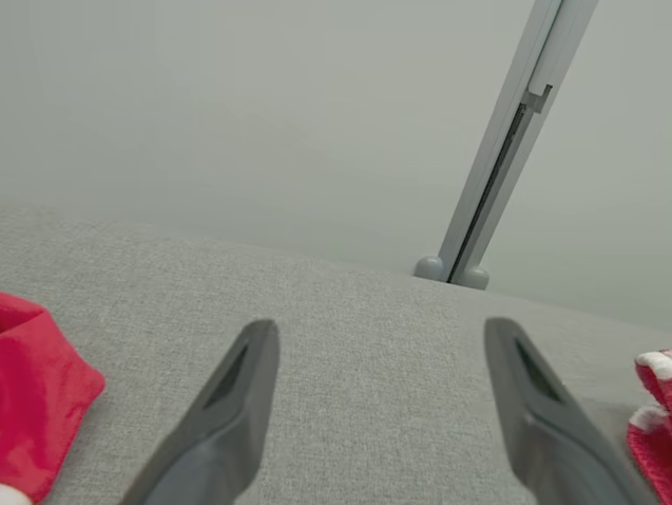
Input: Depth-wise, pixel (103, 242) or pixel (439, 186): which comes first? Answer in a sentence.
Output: Out of pixel (103, 242) and pixel (439, 186), closest to the camera is pixel (103, 242).
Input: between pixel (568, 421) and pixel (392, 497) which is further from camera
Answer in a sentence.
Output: Of pixel (568, 421) and pixel (392, 497), the more remote from the camera is pixel (392, 497).
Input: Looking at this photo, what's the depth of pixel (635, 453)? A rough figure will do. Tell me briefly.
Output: The camera is separated from pixel (635, 453) by 26 cm.
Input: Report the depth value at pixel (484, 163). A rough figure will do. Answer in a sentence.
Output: From the look of it, pixel (484, 163) is 68 cm from the camera.
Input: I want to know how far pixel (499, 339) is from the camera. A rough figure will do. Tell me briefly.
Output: Pixel (499, 339) appears at a camera distance of 9 cm.
